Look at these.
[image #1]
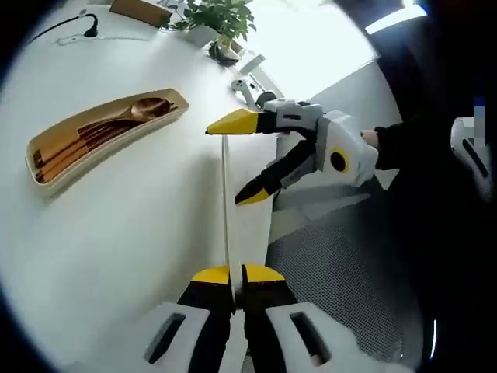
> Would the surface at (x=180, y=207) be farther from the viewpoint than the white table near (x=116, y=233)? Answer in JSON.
{"value": true}
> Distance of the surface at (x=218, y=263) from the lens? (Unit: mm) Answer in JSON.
{"value_mm": 175}
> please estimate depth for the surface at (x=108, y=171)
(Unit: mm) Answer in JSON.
{"value_mm": 117}
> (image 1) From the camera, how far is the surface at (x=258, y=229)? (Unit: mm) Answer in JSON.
{"value_mm": 268}
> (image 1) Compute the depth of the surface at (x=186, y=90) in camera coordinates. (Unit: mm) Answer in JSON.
{"value_mm": 294}
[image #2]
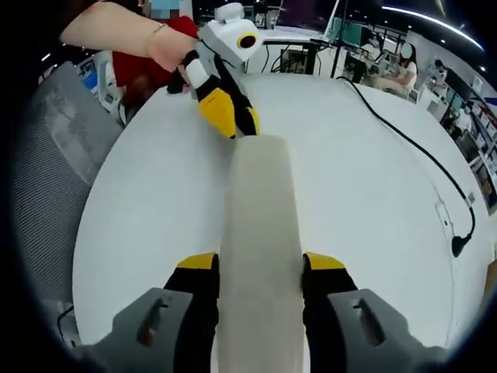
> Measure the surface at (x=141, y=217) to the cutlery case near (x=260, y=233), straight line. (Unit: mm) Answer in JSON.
{"value_mm": 139}
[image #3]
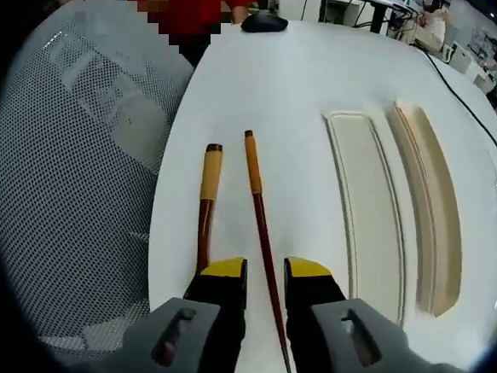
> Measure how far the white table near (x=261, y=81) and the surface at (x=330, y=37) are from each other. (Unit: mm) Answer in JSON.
{"value_mm": 225}
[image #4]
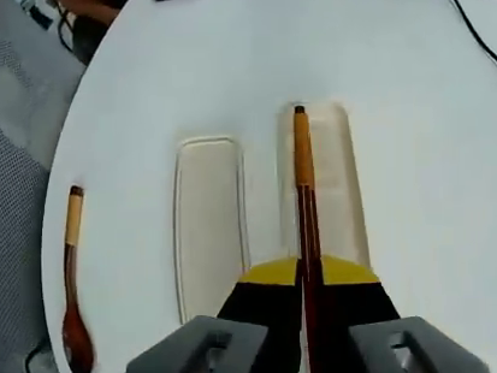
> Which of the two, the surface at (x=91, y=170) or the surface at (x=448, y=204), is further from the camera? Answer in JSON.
{"value": "surface at (x=91, y=170)"}
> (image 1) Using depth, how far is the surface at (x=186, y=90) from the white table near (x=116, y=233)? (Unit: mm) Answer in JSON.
{"value_mm": 315}
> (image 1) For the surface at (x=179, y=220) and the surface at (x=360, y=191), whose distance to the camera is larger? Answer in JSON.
{"value": "surface at (x=360, y=191)"}
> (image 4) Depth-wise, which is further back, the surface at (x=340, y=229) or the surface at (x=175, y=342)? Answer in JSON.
{"value": "surface at (x=340, y=229)"}
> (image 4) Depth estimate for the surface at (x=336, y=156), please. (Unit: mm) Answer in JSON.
{"value_mm": 179}
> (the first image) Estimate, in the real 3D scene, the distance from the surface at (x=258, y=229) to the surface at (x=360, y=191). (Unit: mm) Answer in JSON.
{"value_mm": 246}
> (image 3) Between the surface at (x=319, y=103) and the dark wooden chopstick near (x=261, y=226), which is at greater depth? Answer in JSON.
{"value": "surface at (x=319, y=103)"}
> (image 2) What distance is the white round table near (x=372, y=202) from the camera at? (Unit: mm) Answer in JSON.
{"value_mm": 155}
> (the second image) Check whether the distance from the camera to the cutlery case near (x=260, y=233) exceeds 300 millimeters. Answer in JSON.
{"value": false}
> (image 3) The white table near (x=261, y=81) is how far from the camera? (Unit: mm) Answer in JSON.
{"value_mm": 200}
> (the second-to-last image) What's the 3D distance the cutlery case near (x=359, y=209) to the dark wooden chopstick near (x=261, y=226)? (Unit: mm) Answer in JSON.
{"value_mm": 83}
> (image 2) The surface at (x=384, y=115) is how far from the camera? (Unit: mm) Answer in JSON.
{"value_mm": 283}
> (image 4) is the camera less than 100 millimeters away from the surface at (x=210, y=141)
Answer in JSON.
{"value": false}
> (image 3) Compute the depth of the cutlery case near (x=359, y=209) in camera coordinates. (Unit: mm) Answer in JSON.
{"value_mm": 129}
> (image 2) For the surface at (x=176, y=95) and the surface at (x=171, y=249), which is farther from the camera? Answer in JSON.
{"value": "surface at (x=176, y=95)"}
